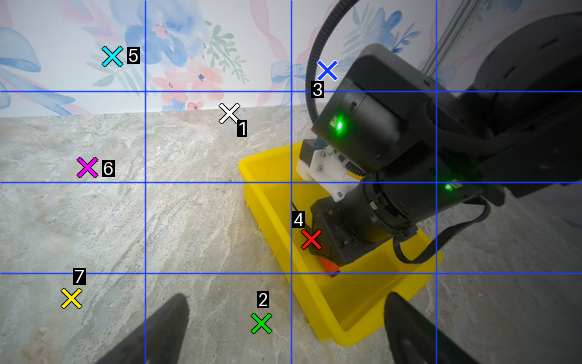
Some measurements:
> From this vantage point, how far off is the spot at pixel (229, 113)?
About 49.5 cm.
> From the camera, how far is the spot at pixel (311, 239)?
It's 27.8 cm away.
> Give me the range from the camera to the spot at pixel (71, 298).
22.5 cm, roughly.
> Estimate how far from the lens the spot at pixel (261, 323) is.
It's about 23.9 cm away.
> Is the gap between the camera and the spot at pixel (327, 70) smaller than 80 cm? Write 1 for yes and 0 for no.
1
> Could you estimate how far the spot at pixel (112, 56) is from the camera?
I'd estimate 38.3 cm.
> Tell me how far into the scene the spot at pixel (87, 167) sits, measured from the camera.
Looks like 33.3 cm.
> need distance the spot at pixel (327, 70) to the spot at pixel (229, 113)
Around 30.6 cm.
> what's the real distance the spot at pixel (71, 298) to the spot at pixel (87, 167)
20.0 cm or so.
